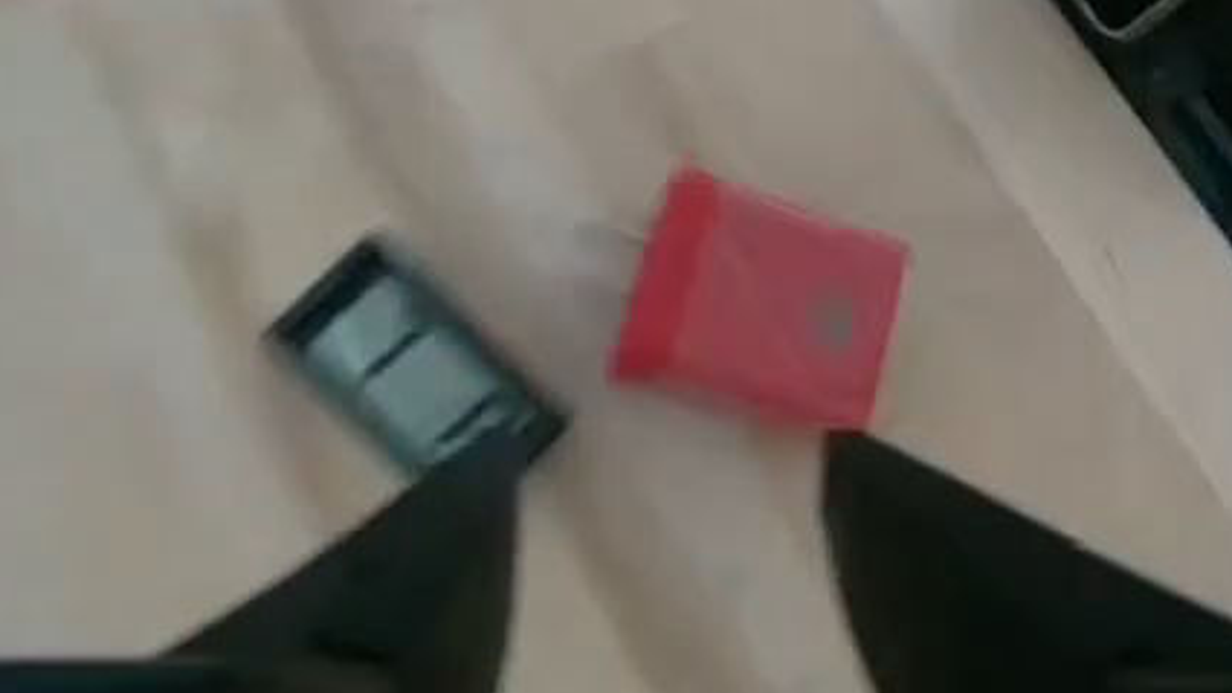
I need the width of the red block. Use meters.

0.06 m.

